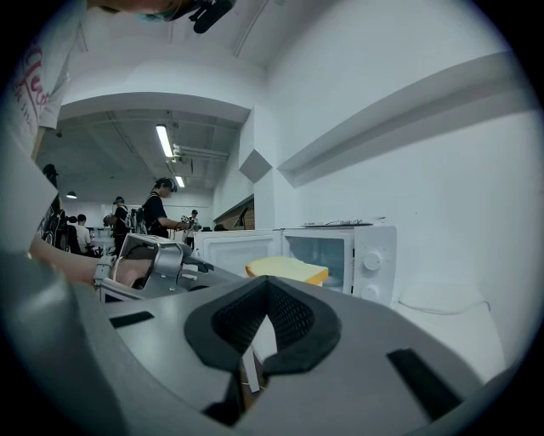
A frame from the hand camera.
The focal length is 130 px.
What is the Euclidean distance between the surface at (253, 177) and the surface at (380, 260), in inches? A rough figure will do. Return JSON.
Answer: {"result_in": 47}
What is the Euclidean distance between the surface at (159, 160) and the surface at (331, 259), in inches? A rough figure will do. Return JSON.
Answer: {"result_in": 188}
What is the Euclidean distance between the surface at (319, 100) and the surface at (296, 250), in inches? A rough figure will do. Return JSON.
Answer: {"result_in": 33}
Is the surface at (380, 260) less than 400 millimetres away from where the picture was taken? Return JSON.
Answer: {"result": true}
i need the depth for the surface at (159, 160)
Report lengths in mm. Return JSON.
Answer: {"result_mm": 2979}
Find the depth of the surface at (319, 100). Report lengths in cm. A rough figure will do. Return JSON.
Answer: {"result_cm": 57}
